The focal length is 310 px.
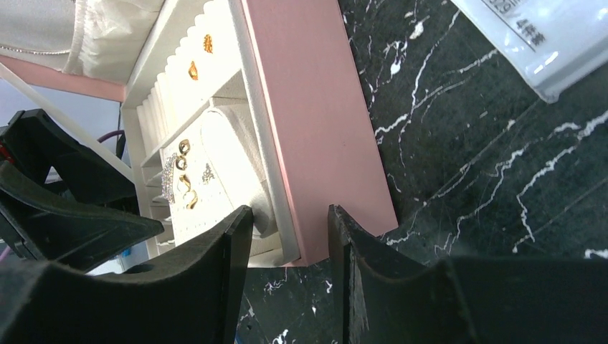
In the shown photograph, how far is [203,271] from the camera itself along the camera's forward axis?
7.5 cm

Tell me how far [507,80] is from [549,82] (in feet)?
0.053

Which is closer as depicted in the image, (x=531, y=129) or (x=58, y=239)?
(x=531, y=129)

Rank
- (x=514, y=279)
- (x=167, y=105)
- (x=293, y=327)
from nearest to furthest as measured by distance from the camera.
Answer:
(x=514, y=279) → (x=167, y=105) → (x=293, y=327)

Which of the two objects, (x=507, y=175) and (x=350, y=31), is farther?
(x=350, y=31)

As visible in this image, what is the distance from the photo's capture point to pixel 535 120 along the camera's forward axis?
0.134 meters

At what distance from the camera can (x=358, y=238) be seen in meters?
0.098

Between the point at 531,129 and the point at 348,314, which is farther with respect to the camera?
the point at 531,129

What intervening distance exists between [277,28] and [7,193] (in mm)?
198

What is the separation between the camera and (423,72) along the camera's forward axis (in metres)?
0.168

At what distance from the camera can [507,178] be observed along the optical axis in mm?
144

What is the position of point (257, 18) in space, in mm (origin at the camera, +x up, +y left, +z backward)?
(78, 23, -155)

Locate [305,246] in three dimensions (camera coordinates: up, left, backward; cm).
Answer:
(-3.3, -0.1, -14.3)

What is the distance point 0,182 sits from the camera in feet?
0.613

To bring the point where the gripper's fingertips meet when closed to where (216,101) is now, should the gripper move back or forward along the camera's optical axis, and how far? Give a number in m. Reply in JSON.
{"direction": "forward", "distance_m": 0.055}

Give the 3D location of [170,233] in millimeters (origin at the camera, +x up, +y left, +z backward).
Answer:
(-53, 122, -281)

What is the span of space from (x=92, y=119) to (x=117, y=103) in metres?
0.059

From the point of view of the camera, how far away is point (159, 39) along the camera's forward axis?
0.232 m

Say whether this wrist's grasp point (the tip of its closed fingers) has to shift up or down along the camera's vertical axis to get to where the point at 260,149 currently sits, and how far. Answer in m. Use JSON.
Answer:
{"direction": "up", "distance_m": 0.030}

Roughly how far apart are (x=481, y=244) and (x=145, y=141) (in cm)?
29.7

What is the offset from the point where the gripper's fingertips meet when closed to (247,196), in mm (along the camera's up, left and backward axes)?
(6, 22, -12)

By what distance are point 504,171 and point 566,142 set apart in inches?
1.02

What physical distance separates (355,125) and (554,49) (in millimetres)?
95

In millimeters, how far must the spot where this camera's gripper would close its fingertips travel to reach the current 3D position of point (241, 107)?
66

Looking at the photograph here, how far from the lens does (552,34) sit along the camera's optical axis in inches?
4.91

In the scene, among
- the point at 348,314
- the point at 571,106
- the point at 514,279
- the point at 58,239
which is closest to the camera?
the point at 514,279

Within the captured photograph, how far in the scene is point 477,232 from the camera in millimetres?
157
